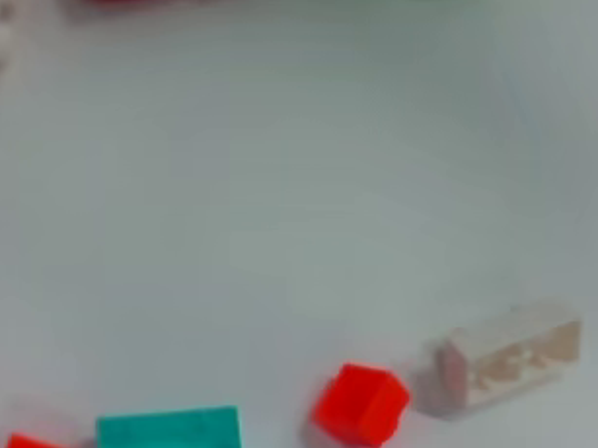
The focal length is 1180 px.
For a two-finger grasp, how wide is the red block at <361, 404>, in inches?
0.7 in.
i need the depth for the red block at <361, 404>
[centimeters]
26.5 cm.
